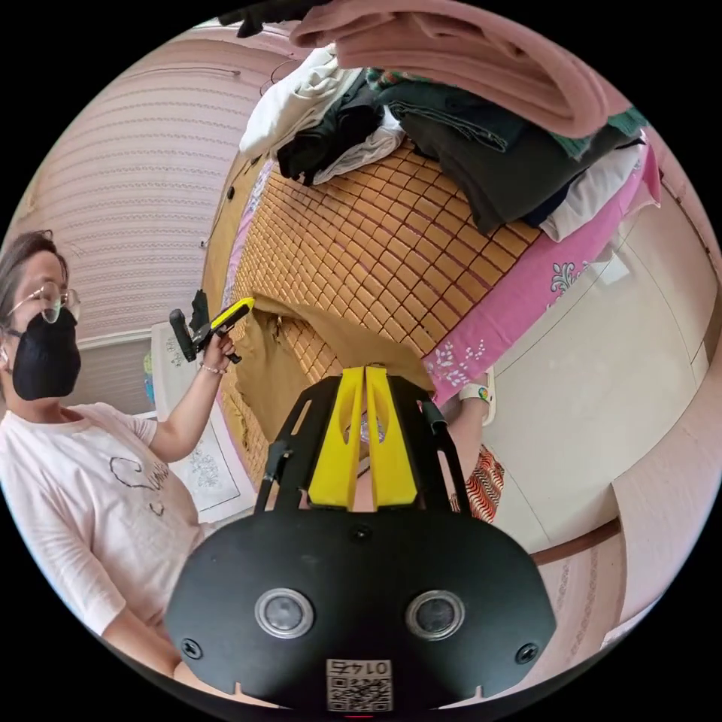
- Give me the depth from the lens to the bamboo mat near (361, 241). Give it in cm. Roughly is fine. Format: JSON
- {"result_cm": 33}
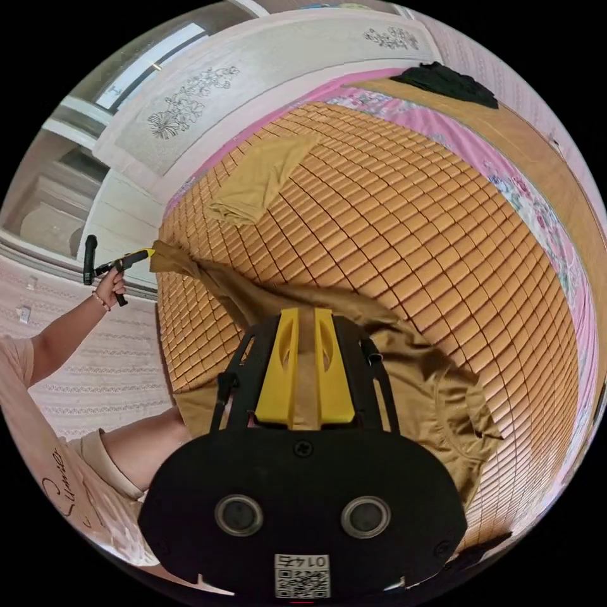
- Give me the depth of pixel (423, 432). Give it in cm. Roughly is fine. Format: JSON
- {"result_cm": 17}
